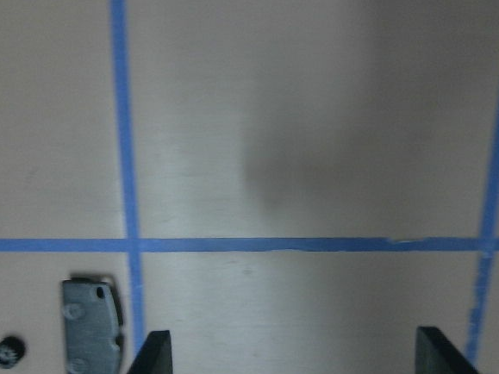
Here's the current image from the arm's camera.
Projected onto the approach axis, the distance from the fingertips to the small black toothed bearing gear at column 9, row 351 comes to 13 cm.
